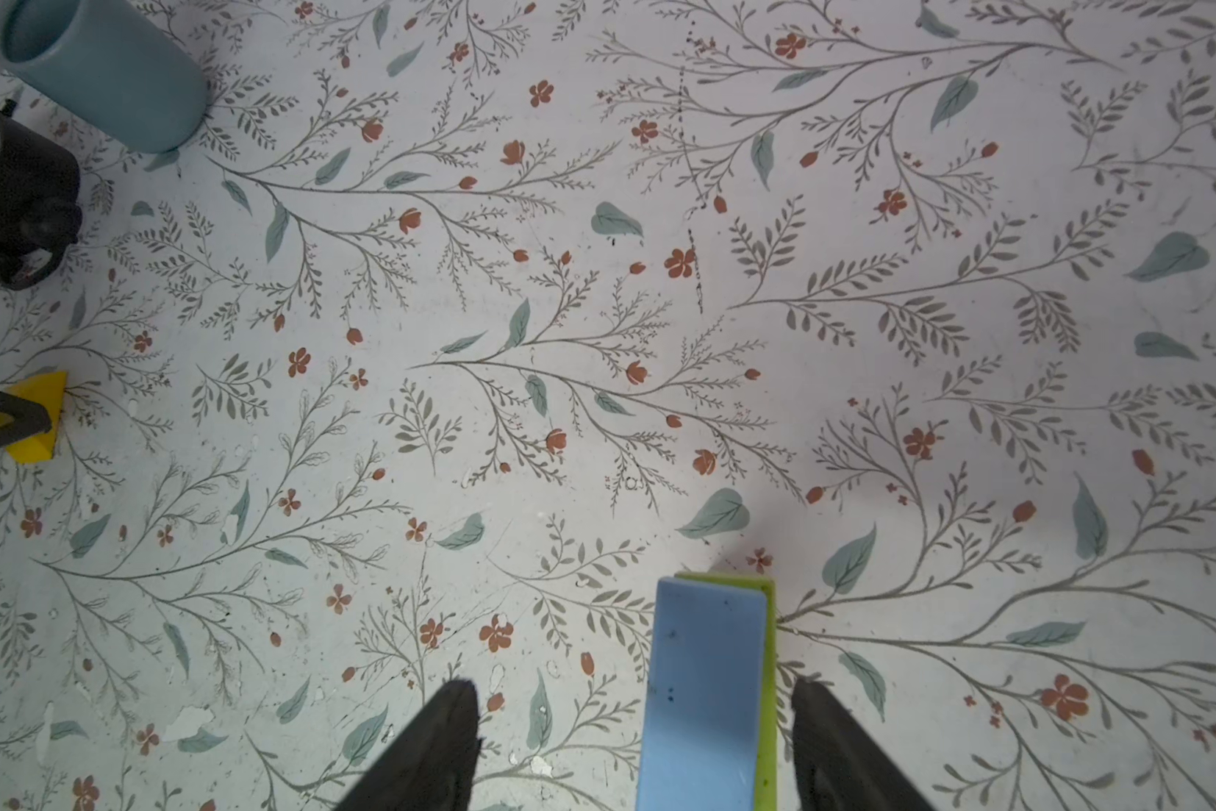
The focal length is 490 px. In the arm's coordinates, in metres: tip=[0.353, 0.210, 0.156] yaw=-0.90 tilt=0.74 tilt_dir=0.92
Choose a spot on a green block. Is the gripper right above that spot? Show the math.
Green block: at (764, 785)
Spot straight below the gripper: (661, 671)
Gap right in the picture ≈ 0.025 m
Gap up in the picture ≈ -0.028 m
Picture right, in the arm's axes = (cos(yaw), sin(yaw)) = (cos(-0.90), sin(-0.90)) = (0.622, -0.783)
Picture up, in the arm's axes = (-sin(yaw), cos(yaw)) = (0.783, 0.622)
Move = gap right × picture right + gap up × picture up = 0.025 × (0.622, -0.783) + (-0.028) × (0.783, 0.622) = (-0.006, -0.037) m
New position = tip + move = (0.353, 0.210) + (-0.006, -0.037) = (0.347, 0.173) m
Distance to move = √((-0.006)² + (-0.037)²) = 0.037 m
Lined up (within 0.02 m)? 0.037 ≥ 0.02, so no
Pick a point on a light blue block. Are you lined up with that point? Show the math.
Light blue block: at (710, 620)
Spot straight below the gripper: (661, 671)
Gap right in the picture ≈ 0.014 m
Gap up in the picture ≈ 0.012 m
Picture right, in the arm's axes = (cos(yaw), sin(yaw)) = (cos(-0.90), sin(-0.90)) = (0.622, -0.783)
Picture up, in the arm's axes = (-sin(yaw), cos(yaw)) = (0.783, 0.622)
Move = gap right × picture right + gap up × picture up = 0.014 × (0.622, -0.783) + 0.012 × (0.783, 0.622) = (0.018, -0.003) m
New position = tip + move = (0.353, 0.210) + (0.018, -0.003) = (0.371, 0.207) m
Distance to move = √(0.018² + (-0.003)²) = 0.018 m
Lined up (within 0.02 m)? 0.018 < 0.02, so yes
